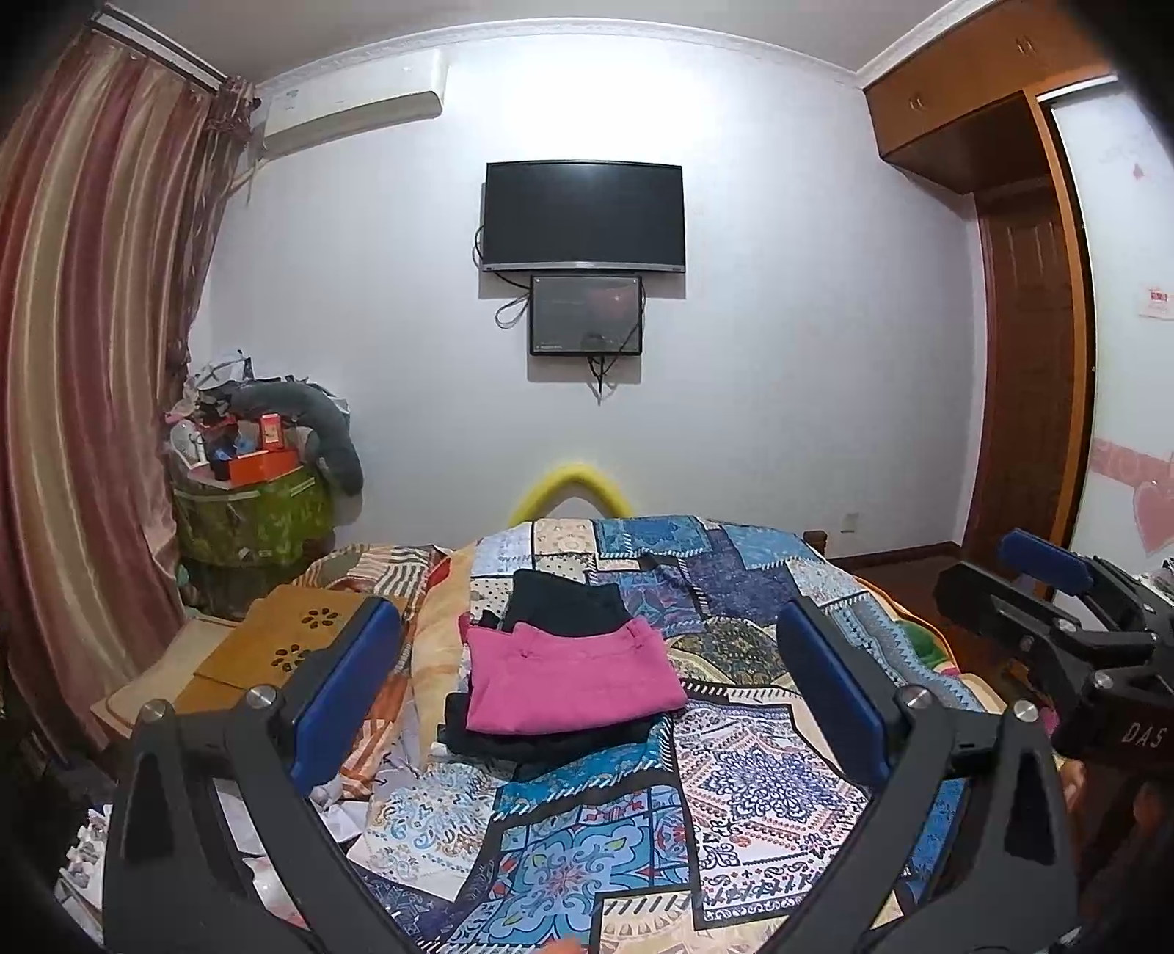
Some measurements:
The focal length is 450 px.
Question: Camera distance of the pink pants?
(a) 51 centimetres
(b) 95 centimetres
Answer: (a)

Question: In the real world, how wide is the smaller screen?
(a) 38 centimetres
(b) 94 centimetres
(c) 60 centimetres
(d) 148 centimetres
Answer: (a)

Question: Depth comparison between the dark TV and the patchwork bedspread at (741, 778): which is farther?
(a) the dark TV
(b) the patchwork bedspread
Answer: (a)

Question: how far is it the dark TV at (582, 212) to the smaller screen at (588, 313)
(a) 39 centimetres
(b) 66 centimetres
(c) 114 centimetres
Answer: (a)

